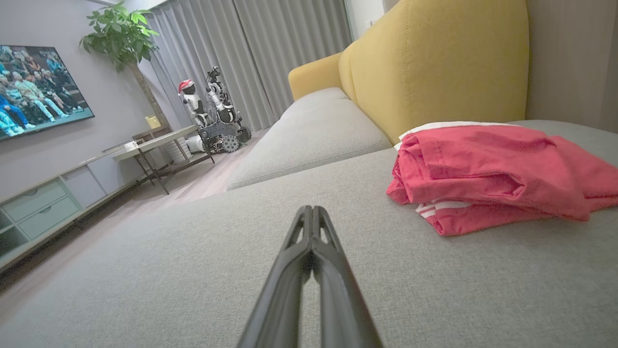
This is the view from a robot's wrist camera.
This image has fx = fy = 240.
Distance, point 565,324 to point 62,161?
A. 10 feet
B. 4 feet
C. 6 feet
A
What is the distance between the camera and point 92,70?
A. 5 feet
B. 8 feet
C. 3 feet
B
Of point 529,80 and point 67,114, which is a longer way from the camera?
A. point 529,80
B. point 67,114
B
